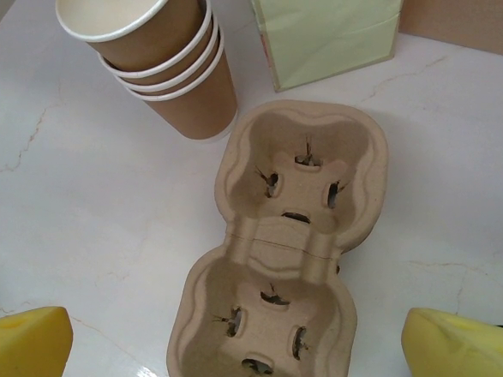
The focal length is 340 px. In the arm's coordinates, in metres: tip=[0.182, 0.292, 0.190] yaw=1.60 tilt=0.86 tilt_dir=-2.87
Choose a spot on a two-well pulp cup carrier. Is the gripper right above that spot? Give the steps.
Two-well pulp cup carrier: pixel (285, 257)
Spot straight below the gripper: (294, 330)
Offset right in the picture ≈ 0.001 m
Offset up in the picture ≈ 0.042 m
Picture right, in the arm's axes = (cos(yaw), sin(yaw)) = (cos(1.60), sin(1.60)) = (-0.029, 1.000)
Picture up, in the arm's axes = (-sin(yaw), cos(yaw)) = (-1.000, -0.029)
Move = offset right · picture right + offset up · picture up = 0.001 · (-0.029, 1.000) + 0.042 · (-1.000, -0.029) = (-0.042, 0.000) m
Goal = tip + move = (0.182, 0.292) + (-0.042, 0.000) = (0.140, 0.292) m
Length of the move = √((-0.042)² + 0.000²) = 0.042 m
Lined up (within 0.02 m)? 0.042 ≥ 0.02, so no
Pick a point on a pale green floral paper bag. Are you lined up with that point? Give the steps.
Pale green floral paper bag: pixel (328, 38)
Spot straight below the gripper: (294, 330)
Offset right in the picture ≈ 0.042 m
Offset up in the picture ≈ 0.217 m
Picture right, in the arm's axes = (cos(yaw), sin(yaw)) = (cos(1.60), sin(1.60)) = (-0.029, 1.000)
Picture up, in the arm's axes = (-sin(yaw), cos(yaw)) = (-1.000, -0.029)
Move = offset right · picture right + offset up · picture up = 0.042 · (-0.029, 1.000) + 0.217 · (-1.000, -0.029) = (-0.218, 0.036) m
Goal = tip + move = (0.182, 0.292) + (-0.218, 0.036) = (-0.036, 0.328) m
Length of the move = √((-0.218)² + 0.036²) = 0.221 m
Lined up (within 0.02 m)? 0.221 ≥ 0.02, so no
